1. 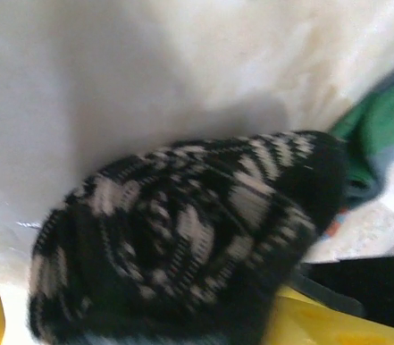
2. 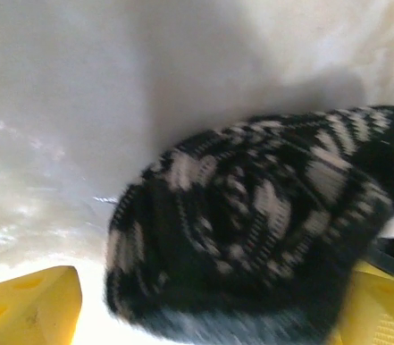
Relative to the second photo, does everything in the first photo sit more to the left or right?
Left.
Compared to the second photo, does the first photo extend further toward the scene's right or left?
Right.
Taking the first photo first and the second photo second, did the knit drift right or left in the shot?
Right.
